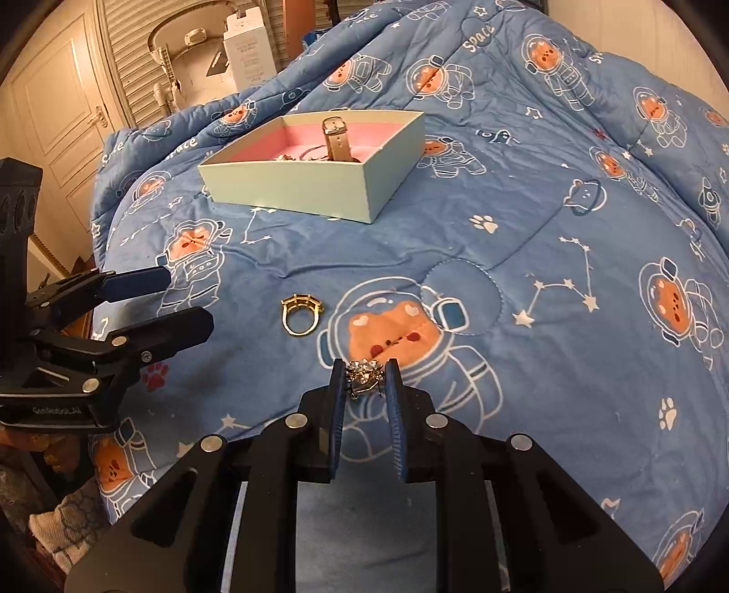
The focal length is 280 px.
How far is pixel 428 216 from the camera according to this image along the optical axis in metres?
0.20

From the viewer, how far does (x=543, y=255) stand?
0.17 meters

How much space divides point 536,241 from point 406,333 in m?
0.12

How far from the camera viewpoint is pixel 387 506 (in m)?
0.09

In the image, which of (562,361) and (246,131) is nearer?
(562,361)

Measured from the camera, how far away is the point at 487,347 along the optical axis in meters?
0.13

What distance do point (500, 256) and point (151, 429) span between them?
0.24m

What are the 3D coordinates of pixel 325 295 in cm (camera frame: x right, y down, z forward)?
(-2.3, 0.1, 16.5)

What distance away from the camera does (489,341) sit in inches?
5.33

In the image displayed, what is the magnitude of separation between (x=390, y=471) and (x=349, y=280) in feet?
0.36

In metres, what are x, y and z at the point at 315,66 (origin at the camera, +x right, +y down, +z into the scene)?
(-0.085, -0.397, 0.364)

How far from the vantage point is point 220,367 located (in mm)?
138

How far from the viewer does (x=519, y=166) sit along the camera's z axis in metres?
0.24

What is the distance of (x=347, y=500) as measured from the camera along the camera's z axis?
0.301 ft

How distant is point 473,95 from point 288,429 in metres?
0.45

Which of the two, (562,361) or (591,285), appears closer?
(562,361)

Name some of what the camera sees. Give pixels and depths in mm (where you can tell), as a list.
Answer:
- sparkly silver brooch (365, 379): 124 mm
- brown-strapped watch (340, 138): 225 mm
- gold ring (301, 314)
